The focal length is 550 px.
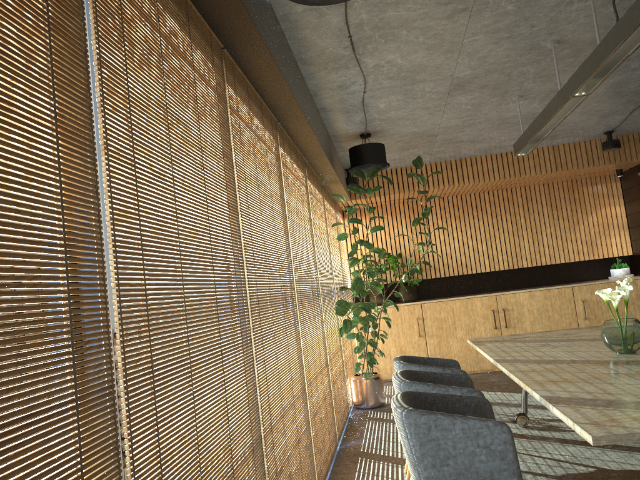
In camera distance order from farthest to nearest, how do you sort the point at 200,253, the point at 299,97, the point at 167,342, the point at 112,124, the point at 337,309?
the point at 337,309 > the point at 299,97 > the point at 200,253 > the point at 167,342 > the point at 112,124

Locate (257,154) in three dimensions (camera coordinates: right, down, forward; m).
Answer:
(-0.42, -0.57, 3.70)

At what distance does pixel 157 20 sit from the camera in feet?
7.25

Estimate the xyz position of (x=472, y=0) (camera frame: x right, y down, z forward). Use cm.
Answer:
(105, -165, 381)

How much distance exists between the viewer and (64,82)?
1474 mm

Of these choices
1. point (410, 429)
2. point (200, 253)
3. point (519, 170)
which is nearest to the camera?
point (200, 253)

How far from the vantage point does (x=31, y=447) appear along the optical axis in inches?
46.1

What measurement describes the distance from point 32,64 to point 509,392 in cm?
732

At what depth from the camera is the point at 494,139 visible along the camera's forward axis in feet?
26.0

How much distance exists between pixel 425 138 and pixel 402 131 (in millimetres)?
601

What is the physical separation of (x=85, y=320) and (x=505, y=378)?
26.1ft

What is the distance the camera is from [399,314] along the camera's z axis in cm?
941

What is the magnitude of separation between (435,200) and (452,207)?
1.08ft

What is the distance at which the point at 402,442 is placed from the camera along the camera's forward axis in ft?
10.5

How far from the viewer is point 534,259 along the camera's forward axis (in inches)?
384

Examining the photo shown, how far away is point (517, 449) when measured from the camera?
507 centimetres

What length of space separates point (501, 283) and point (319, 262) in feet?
16.7

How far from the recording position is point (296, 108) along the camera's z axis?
14.2ft

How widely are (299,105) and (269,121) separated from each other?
0.26m

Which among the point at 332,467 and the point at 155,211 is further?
the point at 332,467

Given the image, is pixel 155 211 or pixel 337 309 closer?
pixel 155 211

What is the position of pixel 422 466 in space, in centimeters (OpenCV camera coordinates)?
(57, 125, 305)
